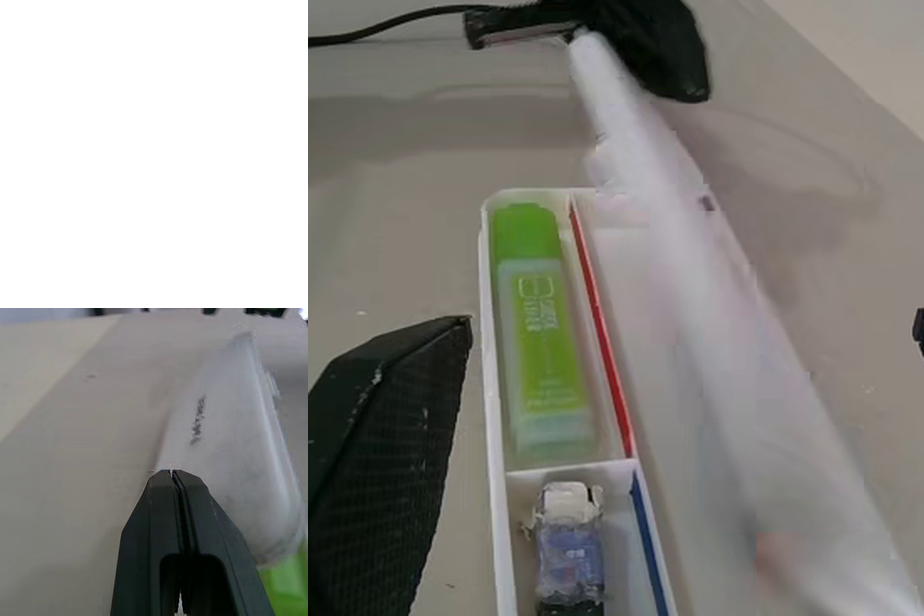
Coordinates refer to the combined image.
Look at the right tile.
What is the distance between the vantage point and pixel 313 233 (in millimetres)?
277

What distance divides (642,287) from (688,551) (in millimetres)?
112

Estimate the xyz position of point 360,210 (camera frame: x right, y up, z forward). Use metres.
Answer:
(-0.112, 0.043, 0.293)

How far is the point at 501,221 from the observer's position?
0.263 meters

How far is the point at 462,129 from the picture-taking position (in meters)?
0.353

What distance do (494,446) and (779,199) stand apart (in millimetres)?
209

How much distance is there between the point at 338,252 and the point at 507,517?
0.476ft

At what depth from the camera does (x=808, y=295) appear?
0.279 metres

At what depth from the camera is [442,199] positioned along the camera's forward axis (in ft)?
1.001

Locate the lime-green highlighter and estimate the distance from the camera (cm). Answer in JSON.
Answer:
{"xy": [541, 328], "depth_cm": 22.5}

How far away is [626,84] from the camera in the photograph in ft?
0.800

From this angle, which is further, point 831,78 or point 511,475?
point 831,78

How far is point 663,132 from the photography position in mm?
243

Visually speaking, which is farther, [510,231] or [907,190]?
[907,190]

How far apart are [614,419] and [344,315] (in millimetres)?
108

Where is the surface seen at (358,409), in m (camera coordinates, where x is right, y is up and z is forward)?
(-0.026, -0.010, 0.068)

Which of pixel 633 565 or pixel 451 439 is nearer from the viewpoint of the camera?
pixel 451 439

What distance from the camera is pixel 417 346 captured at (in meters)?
0.082
